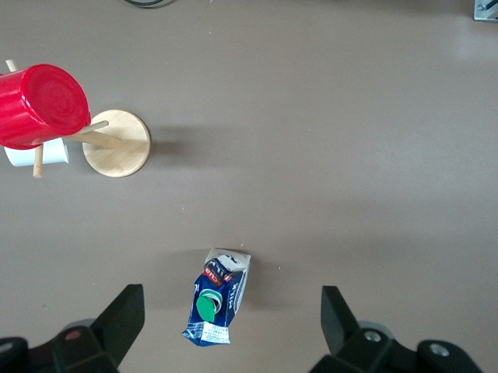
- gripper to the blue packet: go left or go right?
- Left.
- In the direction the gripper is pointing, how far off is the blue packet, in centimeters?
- 22.8 centimetres.
